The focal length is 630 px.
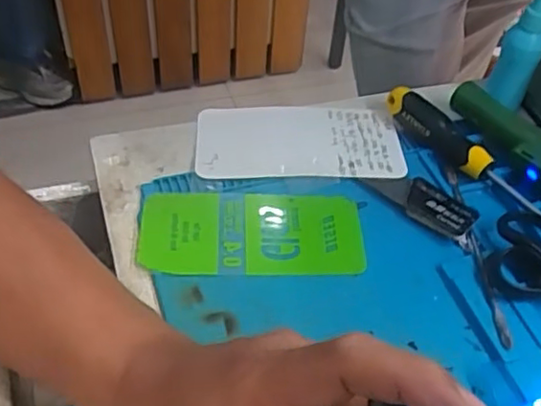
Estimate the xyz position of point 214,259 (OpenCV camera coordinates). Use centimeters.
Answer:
(-3.7, 3.8, 42.5)

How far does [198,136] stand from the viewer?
50.2cm

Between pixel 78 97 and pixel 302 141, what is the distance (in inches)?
52.25

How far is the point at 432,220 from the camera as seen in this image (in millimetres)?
448

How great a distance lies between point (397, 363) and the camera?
207 millimetres

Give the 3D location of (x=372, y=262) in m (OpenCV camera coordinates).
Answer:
(0.071, 0.042, 0.437)

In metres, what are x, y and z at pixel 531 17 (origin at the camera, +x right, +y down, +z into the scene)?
(0.207, -0.147, 0.489)

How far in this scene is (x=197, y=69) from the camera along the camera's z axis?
1.818 meters

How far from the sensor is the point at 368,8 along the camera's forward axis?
0.694 meters

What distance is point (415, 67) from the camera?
2.330ft

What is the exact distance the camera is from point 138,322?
12.60 inches

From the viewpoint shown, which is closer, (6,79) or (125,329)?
(125,329)

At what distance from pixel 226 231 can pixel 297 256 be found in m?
0.052

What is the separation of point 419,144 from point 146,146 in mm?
221

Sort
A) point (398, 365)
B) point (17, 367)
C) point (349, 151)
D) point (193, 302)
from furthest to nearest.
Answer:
point (349, 151) → point (193, 302) → point (17, 367) → point (398, 365)

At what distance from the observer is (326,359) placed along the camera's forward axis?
0.716ft

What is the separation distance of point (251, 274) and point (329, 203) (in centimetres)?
8.6

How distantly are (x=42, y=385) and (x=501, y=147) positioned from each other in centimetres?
37.6

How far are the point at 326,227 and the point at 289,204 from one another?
0.113 ft

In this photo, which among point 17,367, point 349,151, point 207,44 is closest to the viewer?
point 17,367

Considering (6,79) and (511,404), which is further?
(6,79)

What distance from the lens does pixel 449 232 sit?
0.441 m
